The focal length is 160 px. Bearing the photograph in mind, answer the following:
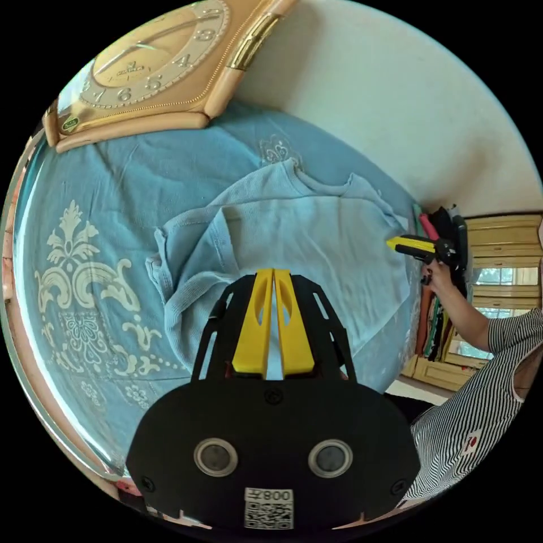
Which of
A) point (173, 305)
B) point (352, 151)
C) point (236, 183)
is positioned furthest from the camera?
point (352, 151)

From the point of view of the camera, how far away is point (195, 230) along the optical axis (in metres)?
0.289

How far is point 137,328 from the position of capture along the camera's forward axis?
0.242 metres

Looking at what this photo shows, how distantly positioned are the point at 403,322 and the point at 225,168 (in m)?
1.195

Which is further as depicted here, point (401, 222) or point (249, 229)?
point (401, 222)

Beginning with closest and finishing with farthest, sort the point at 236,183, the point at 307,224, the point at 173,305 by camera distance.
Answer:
the point at 173,305 → the point at 236,183 → the point at 307,224

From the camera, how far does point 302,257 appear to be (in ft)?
1.311

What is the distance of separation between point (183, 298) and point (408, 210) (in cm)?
143.1

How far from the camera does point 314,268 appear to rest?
1.355 ft

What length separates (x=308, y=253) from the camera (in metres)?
0.408

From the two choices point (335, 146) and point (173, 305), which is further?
point (335, 146)

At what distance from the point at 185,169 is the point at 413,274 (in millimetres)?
1373

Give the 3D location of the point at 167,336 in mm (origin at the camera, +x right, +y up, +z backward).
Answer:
(-205, -117, -250)

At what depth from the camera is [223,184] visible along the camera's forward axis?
0.317m

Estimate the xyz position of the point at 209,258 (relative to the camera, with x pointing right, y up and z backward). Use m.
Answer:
(-0.129, 0.033, -0.297)

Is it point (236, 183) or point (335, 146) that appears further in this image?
point (335, 146)

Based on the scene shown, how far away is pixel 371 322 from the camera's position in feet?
1.740

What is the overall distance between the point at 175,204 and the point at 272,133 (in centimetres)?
36.2

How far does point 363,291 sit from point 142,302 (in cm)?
62.8

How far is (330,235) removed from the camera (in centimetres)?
44.6

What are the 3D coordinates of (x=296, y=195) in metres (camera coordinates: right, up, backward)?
(0.058, 0.212, -0.394)

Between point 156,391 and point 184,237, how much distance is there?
36.8cm

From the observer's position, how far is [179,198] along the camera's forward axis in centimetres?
27.6
